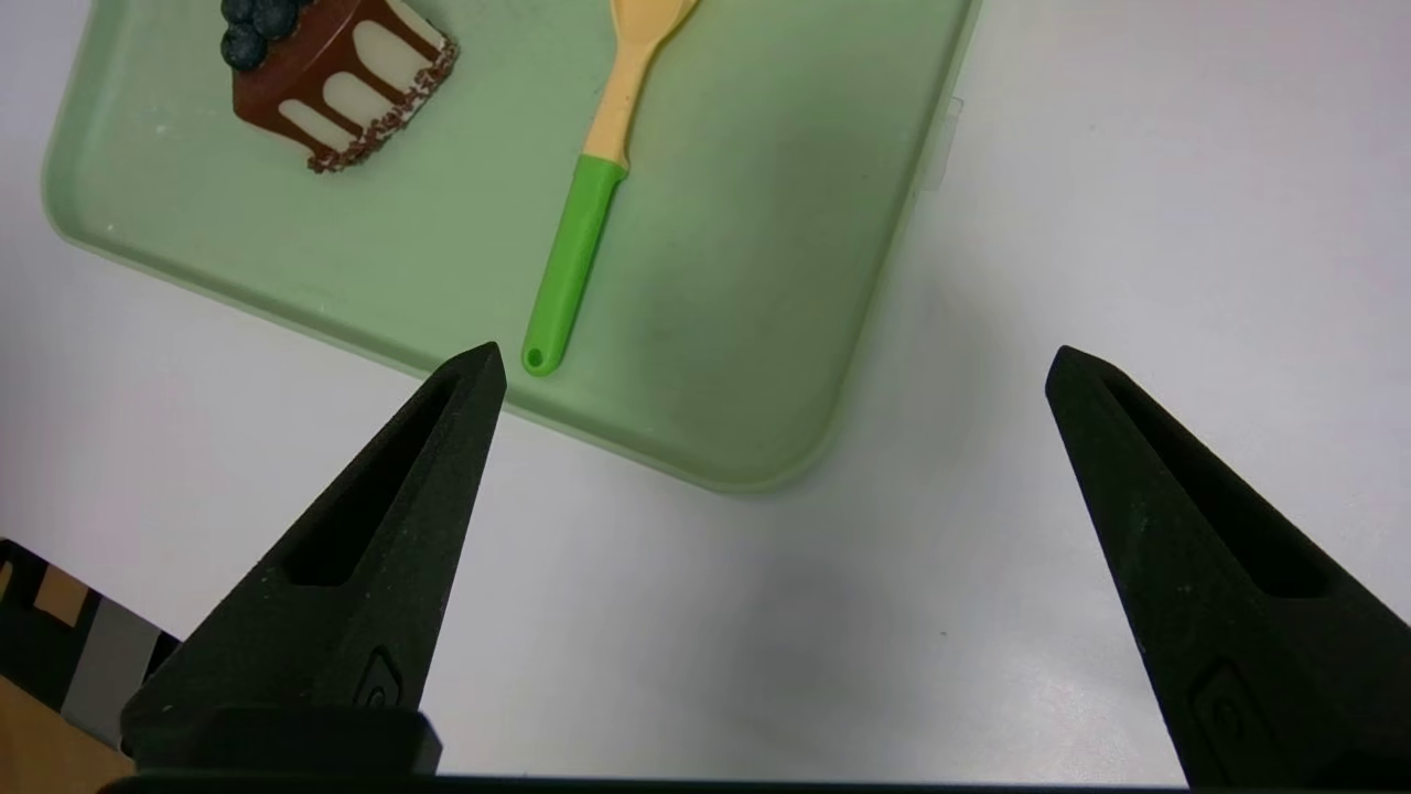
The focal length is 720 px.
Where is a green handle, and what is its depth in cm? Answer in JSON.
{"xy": [600, 172], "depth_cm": 24.2}
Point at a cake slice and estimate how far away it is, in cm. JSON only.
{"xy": [340, 62], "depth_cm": 24.7}
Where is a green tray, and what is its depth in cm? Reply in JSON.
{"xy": [384, 255], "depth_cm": 28.1}
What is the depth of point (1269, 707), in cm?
6.8
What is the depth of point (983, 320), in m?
0.216
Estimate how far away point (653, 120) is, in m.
0.251
